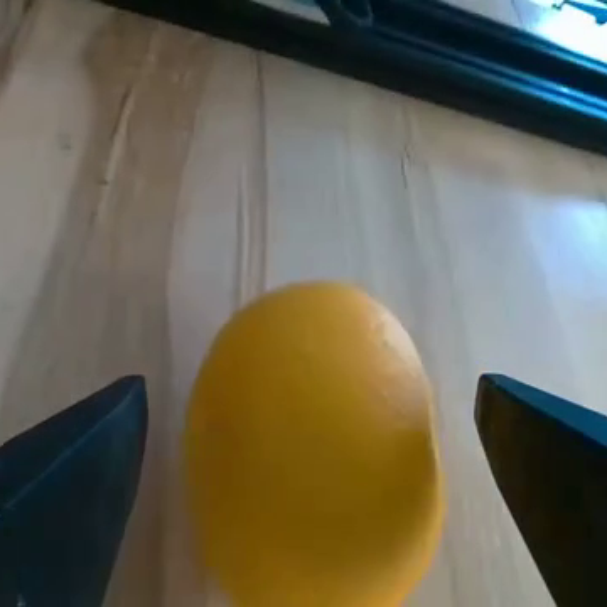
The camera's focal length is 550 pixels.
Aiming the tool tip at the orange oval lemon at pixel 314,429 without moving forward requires 0.3 cm left and 0.1 cm down.
